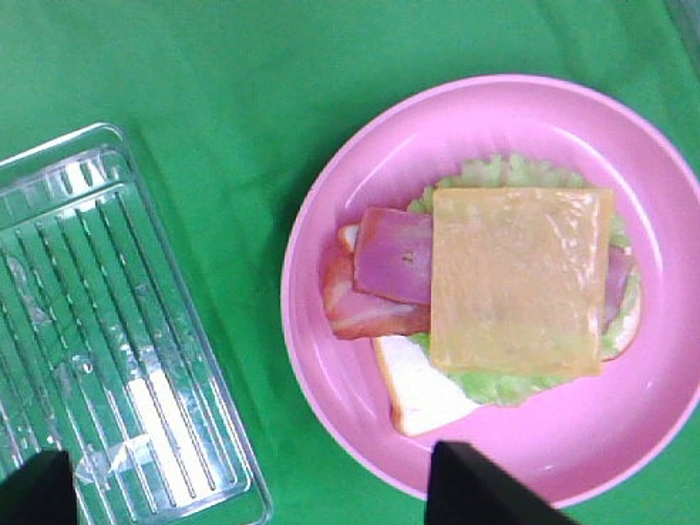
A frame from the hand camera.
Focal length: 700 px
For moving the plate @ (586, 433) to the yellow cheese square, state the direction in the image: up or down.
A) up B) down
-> A
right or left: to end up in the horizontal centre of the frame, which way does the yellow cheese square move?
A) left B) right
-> A
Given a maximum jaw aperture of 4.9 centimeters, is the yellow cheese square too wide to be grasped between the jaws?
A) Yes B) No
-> A
